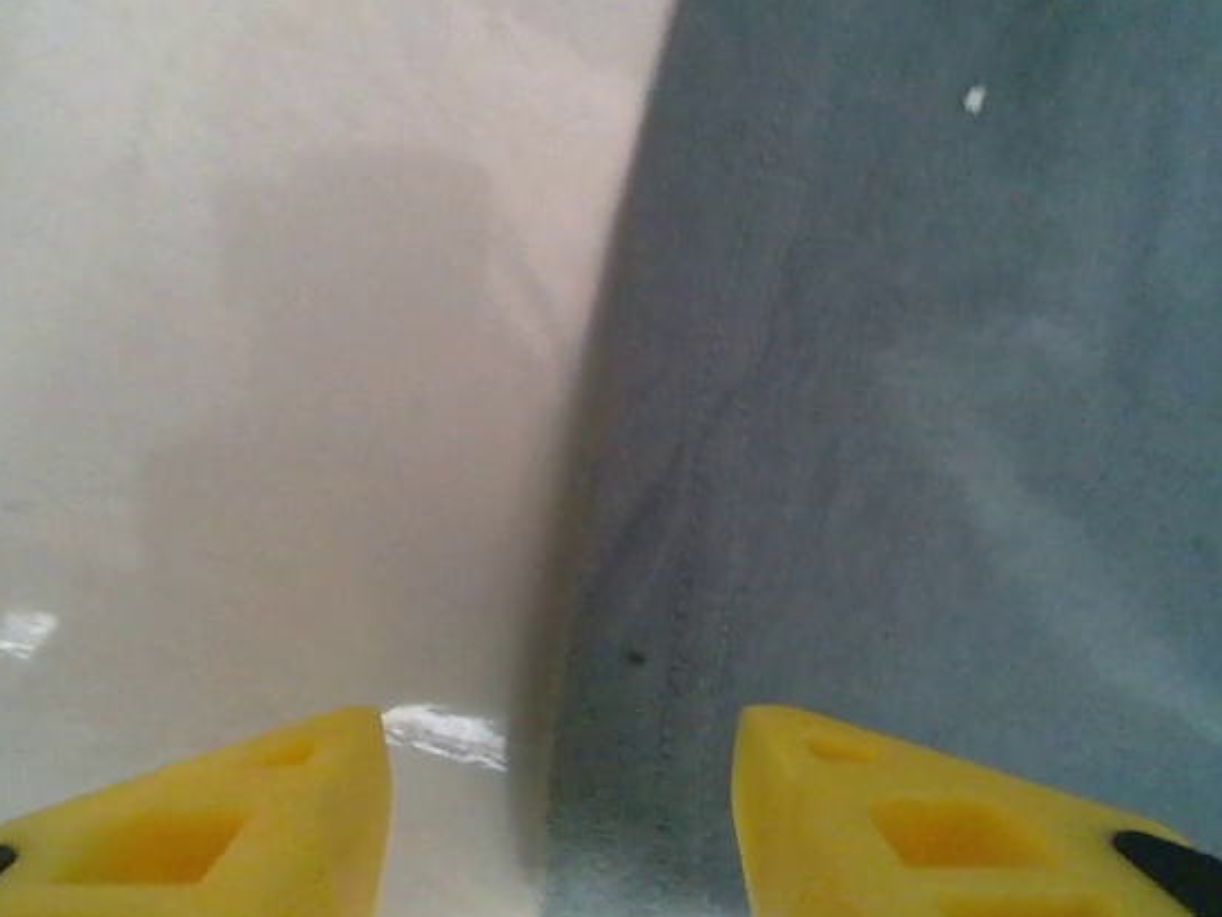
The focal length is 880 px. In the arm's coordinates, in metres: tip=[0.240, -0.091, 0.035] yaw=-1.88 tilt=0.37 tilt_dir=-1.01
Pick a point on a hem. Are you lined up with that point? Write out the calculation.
Hem: pixel (614, 784)
Spot straight below the gripper: (522, 669)
Offset right in the picture ≈ 0.012 m
Offset up in the picture ≈ -0.018 m
Picture right, in the arm's axes = (cos(yaw), sin(yaw)) = (cos(-1.88), sin(-1.88)) = (-0.304, -0.953)
Picture up, in the arm's axes = (-sin(yaw), cos(yaw)) = (0.953, -0.304)
Move = offset right × picture right + offset up × picture up = 0.012 × (-0.304, -0.953) + (-0.018) × (0.953, -0.304) = (-0.021, -0.006) m
Goal = tip + move = (0.240, -0.091) + (-0.021, -0.006) = (0.219, -0.097) m
Length of the move = √((-0.021)² + (-0.006)²) = 0.022 m
Lined up (within 0.02 m)? 0.022 ≥ 0.02, so no
